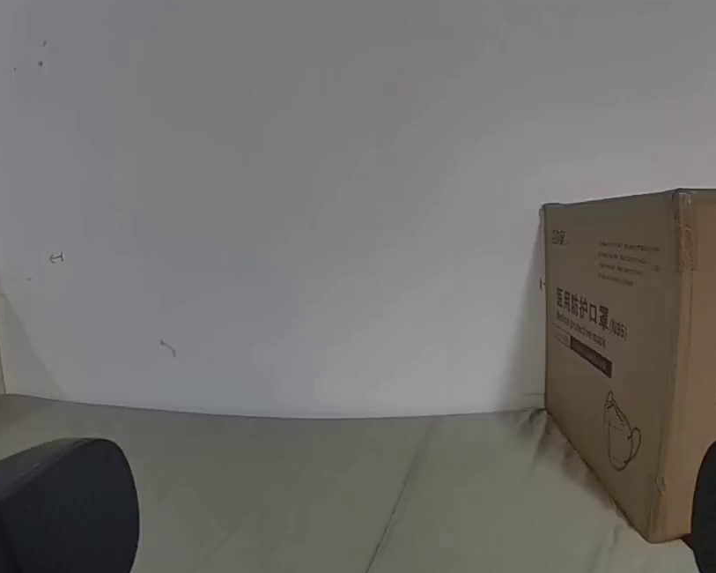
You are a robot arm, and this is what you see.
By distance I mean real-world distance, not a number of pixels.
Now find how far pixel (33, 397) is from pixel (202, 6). The distance is about 116.1 cm.
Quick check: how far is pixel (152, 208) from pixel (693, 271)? Somewhere around 114.2 cm.
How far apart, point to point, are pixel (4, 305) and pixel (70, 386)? roughly 30.6 cm
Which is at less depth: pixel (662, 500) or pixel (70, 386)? Looks like pixel (662, 500).
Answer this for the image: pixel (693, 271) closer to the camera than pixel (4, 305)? Yes.
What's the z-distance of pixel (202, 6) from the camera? 110.4 cm from the camera.
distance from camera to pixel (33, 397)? Its depth is about 123.5 cm.
